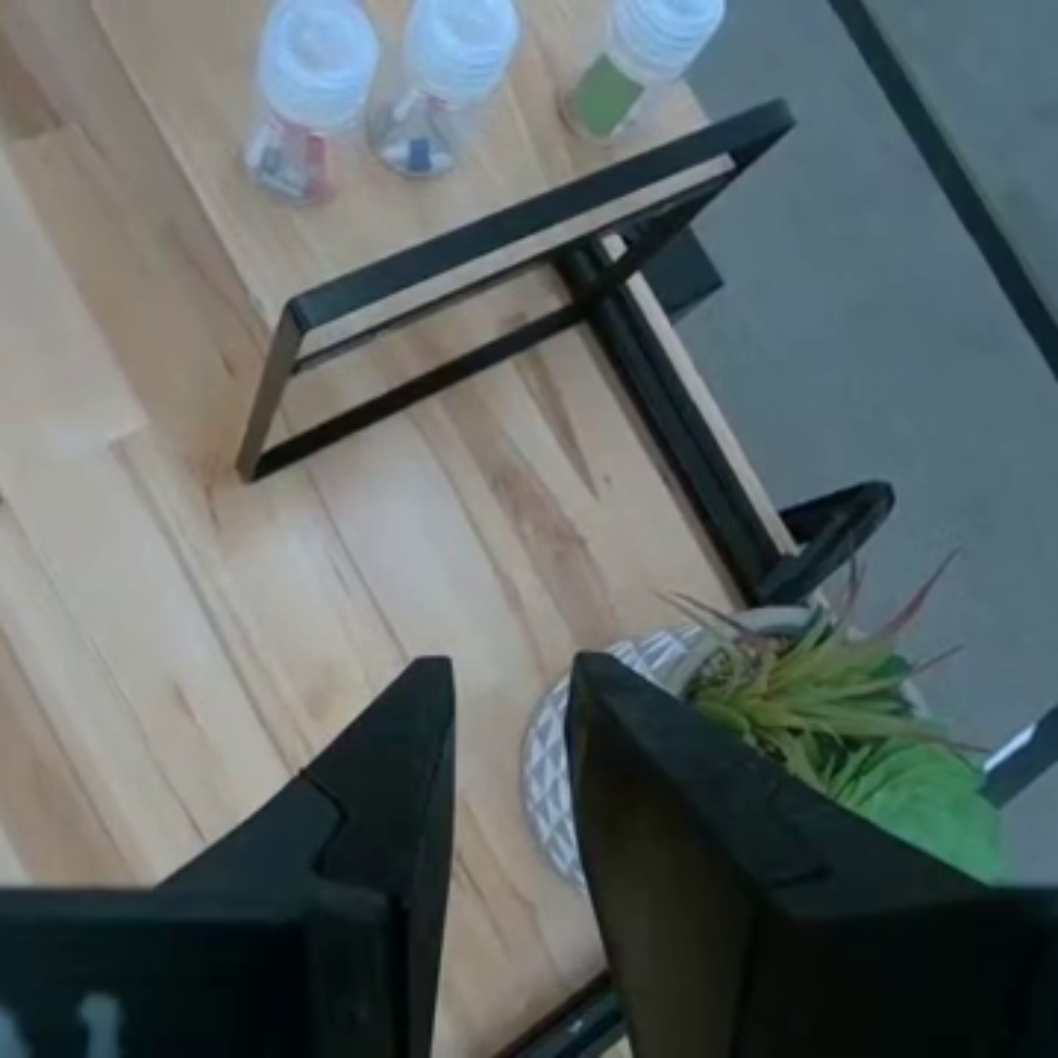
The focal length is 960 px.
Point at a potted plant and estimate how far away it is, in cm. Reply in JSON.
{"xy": [800, 680], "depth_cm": 32.0}
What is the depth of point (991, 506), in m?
1.522
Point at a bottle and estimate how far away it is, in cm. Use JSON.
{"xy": [442, 107], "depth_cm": 29.7}
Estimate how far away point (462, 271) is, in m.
0.306
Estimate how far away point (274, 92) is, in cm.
27.2
